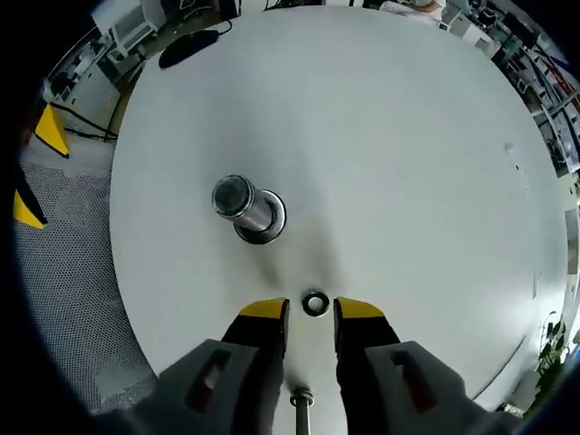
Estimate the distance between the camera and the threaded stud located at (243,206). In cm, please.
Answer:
roughly 7.2 cm
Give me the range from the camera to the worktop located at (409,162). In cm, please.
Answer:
roughly 15.1 cm
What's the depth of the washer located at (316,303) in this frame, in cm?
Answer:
roughly 12.8 cm
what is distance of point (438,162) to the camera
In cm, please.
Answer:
roughly 15.3 cm
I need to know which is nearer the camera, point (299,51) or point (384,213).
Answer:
point (384,213)
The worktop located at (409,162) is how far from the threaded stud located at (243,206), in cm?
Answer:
roughly 14.9 cm
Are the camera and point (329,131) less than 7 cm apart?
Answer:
no
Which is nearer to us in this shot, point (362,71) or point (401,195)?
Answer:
point (401,195)
